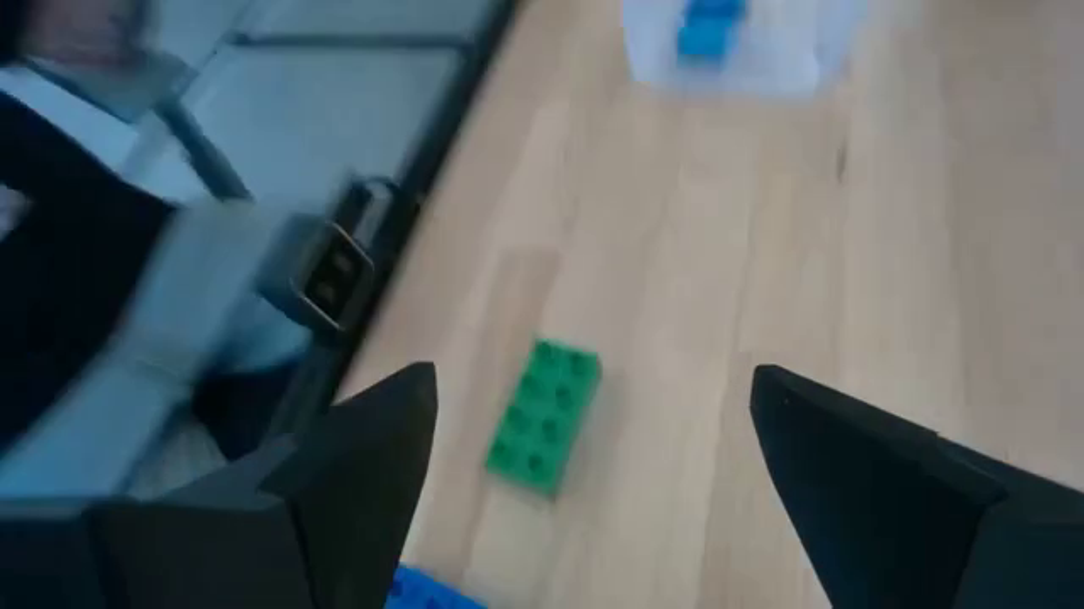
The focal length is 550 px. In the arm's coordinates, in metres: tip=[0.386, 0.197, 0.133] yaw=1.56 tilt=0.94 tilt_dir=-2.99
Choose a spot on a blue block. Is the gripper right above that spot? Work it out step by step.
Blue block: pixel (424, 586)
Where the gripper would land: (637, 522)
Gap right in the picture ≈ -0.082 m
Gap up in the picture ≈ -0.025 m
Picture right, in the arm's axes = (cos(yaw), sin(yaw)) = (cos(1.56), sin(1.56)) = (0.011, 1.000)
Picture up, in the arm's axes = (-sin(yaw), cos(yaw)) = (-1.000, 0.011)
Move = gap right × picture right + gap up × picture up = -0.082 × (0.011, 1.000) + (-0.025) × (-1.000, 0.011) = (0.024, -0.082) m
New position = tip + move = (0.386, 0.197) + (0.024, -0.082) = (0.410, 0.115) m
Length of the move = √(0.024² + (-0.082)²) = 0.085 m
Lined up (within 0.02 m)? 0.085 ≥ 0.02, so no
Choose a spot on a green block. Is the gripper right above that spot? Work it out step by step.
Green block: pixel (559, 381)
Where the gripper would land: (637, 522)
Gap right in the picture ≈ -0.028 m
Gap up in the picture ≈ 0.056 m
Picture right, in the arm's axes = (cos(yaw), sin(yaw)) = (cos(1.56), sin(1.56)) = (0.011, 1.000)
Picture up, in the arm's axes = (-sin(yaw), cos(yaw)) = (-1.000, 0.011)
Move = gap right × picture right + gap up × picture up = -0.028 × (0.011, 1.000) + 0.056 × (-1.000, 0.011) = (-0.056, -0.027) m
New position = tip + move = (0.386, 0.197) + (-0.056, -0.027) = (0.330, 0.170) m
Length of the move = √((-0.056)² + (-0.027)²) = 0.062 m
Lined up (within 0.02 m)? 0.062 ≥ 0.02, so no
